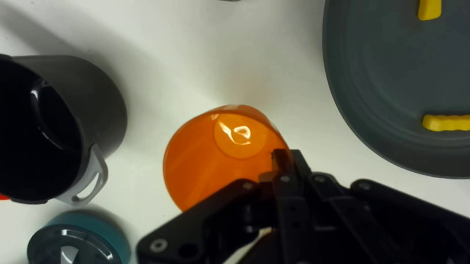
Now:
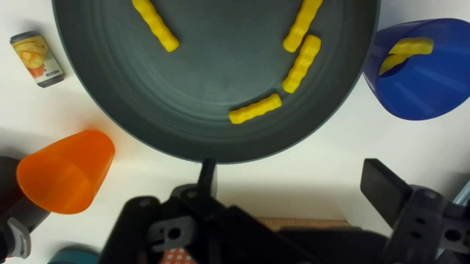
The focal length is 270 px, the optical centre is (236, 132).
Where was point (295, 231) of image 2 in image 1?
on the gripper
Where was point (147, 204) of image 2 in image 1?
on the gripper
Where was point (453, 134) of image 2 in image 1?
out of view
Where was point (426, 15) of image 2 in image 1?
out of view
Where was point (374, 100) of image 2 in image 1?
out of view
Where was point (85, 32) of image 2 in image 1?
out of view
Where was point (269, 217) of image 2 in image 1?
hidden
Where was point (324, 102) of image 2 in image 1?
out of view
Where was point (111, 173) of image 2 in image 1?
hidden
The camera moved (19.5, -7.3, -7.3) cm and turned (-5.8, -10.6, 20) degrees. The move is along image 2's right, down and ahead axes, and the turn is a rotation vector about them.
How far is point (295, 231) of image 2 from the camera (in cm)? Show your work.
Same point in image 1: it moves with the camera, so can't triangulate
Depth ≈ 9.4 cm
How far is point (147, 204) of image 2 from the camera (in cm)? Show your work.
Same point in image 1: it moves with the camera, so can't triangulate
Depth ≈ 10.7 cm
